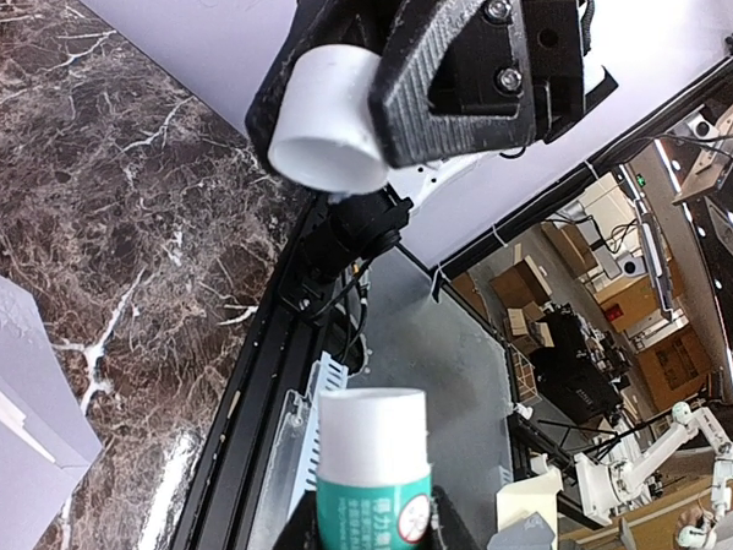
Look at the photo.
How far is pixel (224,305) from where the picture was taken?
40 centimeters
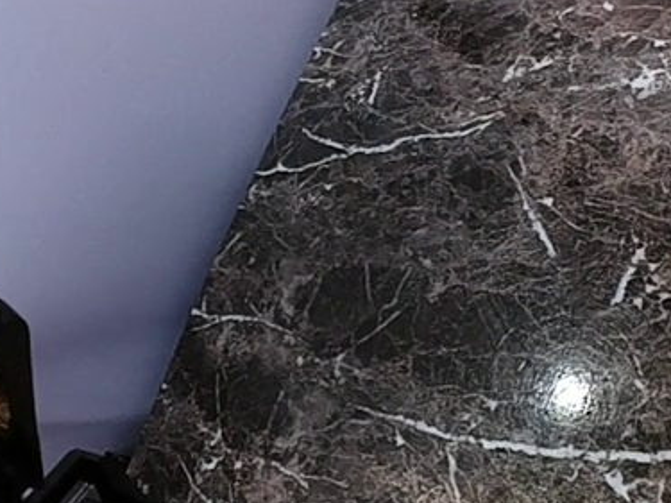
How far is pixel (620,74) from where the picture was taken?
39 centimeters
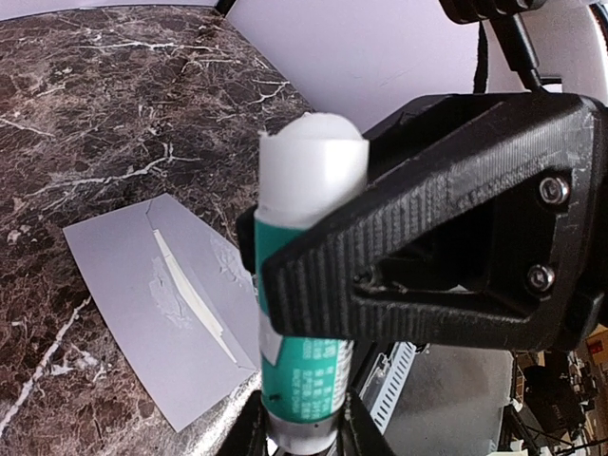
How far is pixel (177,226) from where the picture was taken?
34 centimeters
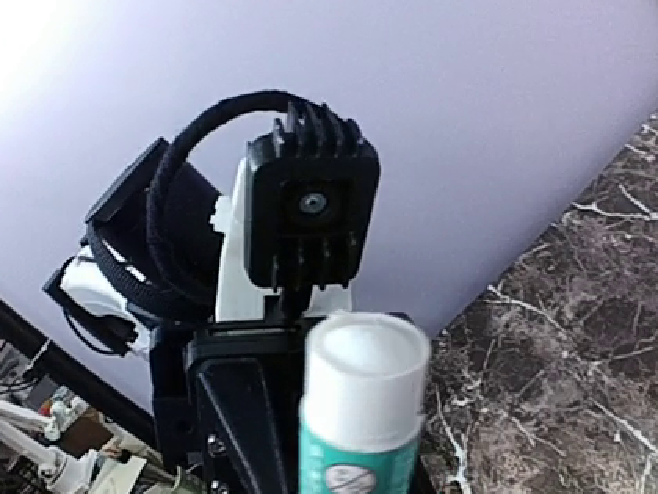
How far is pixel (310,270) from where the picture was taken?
17 centimeters
